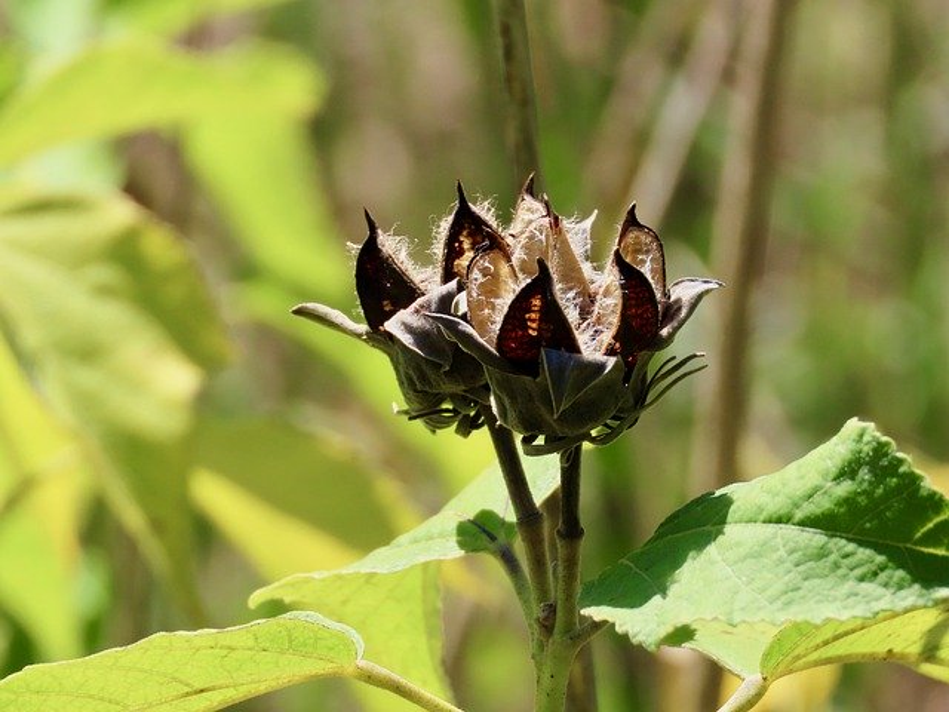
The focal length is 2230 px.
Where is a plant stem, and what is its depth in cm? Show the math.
Pixel: (522, 509)
Edge pixels: (488, 407), (547, 601)
Span in pixels = √((547 − 488)² + (601 − 407)²) = 203 px
True span ≈ 3.1 cm
Depth = focal length × true span ÷ span in pixels = 2230 × 3.1 ÷ 203 = 34.1 cm
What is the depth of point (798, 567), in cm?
31.0
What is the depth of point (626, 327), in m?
0.322
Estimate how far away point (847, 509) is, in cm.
31.4
